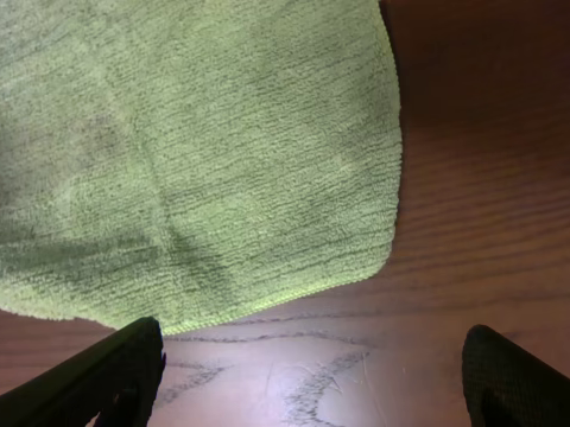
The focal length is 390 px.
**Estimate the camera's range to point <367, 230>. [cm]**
Close to 18.1 cm.

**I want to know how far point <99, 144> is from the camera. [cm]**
About 22.6 cm from the camera.

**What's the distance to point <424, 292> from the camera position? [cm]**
Depth: 19.7 cm.

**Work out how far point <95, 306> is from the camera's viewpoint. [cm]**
It's about 19.8 cm away.

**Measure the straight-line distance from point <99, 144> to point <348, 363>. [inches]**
About 7.3 in.

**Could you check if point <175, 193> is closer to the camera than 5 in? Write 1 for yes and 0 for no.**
0

